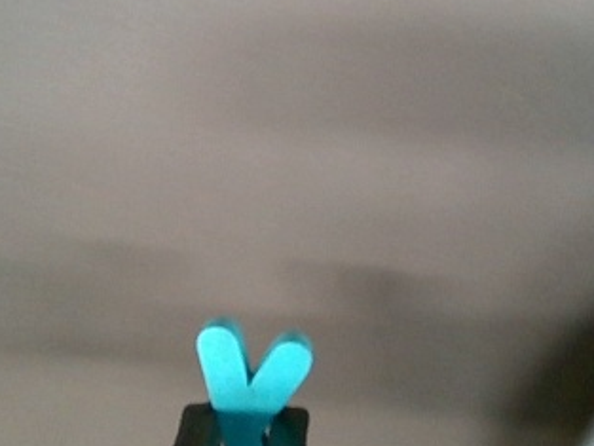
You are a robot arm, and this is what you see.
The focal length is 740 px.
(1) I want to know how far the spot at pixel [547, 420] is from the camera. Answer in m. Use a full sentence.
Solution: Measured from the camera, the spot at pixel [547, 420] is 0.232 meters away.
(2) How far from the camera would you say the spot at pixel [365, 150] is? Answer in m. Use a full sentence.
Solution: Relative to the camera, the spot at pixel [365, 150] sits at a depth of 0.204 meters.
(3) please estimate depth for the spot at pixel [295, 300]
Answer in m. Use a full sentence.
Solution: Relative to the camera, the spot at pixel [295, 300] sits at a depth of 0.222 meters.
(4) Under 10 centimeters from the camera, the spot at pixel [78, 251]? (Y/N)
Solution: N
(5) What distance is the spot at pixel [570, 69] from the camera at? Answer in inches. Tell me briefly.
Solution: The spot at pixel [570, 69] sits 7.6 inches from the camera.
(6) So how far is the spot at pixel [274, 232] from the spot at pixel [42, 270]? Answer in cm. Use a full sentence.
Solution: A string stretched from the spot at pixel [274, 232] to the spot at pixel [42, 270] would measure 7.1 centimeters.
